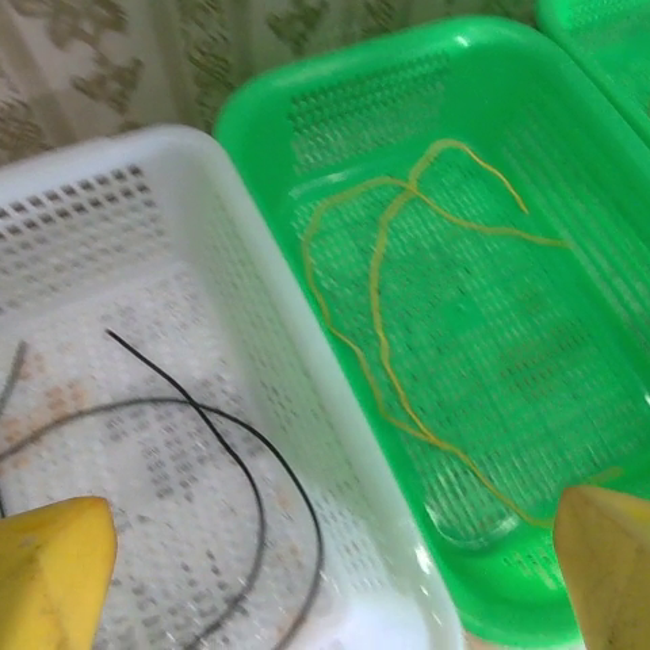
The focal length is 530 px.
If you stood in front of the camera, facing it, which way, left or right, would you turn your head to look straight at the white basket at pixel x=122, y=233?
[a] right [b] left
a
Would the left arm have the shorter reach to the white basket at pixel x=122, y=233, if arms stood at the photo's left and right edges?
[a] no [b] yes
b
